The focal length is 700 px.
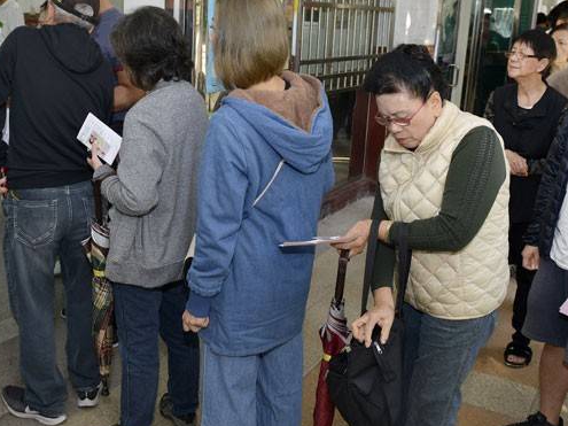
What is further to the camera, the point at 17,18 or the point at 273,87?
the point at 17,18

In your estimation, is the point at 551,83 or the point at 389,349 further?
the point at 551,83

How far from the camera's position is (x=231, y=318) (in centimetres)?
192

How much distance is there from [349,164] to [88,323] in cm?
335

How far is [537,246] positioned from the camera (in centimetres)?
255

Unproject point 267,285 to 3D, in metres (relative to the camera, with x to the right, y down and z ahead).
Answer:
(-0.05, 0.20, 1.92)

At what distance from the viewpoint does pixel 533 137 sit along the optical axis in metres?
3.12

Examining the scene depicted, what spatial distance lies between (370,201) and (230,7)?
427 cm

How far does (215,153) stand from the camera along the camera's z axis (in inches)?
69.3

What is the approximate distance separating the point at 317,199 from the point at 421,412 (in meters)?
0.67

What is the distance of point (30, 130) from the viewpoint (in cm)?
225

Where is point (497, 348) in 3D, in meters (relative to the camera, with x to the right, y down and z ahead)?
(1.01, 0.64, 3.46)

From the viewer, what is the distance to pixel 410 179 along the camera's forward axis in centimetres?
191

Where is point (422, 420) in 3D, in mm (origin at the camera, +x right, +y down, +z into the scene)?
(386, 581, 2028)

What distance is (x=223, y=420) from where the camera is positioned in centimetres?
203

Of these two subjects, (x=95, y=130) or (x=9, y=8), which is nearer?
(x=95, y=130)

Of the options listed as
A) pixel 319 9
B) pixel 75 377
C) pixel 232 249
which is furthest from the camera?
pixel 319 9

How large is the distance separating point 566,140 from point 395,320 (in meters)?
0.94

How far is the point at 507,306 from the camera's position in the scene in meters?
4.01

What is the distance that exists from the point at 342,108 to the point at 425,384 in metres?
3.58

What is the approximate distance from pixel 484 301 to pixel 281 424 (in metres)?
0.73

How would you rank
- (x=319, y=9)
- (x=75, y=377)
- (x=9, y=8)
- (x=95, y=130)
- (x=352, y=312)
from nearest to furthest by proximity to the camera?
(x=95, y=130), (x=75, y=377), (x=352, y=312), (x=319, y=9), (x=9, y=8)

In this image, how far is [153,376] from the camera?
2.26 meters
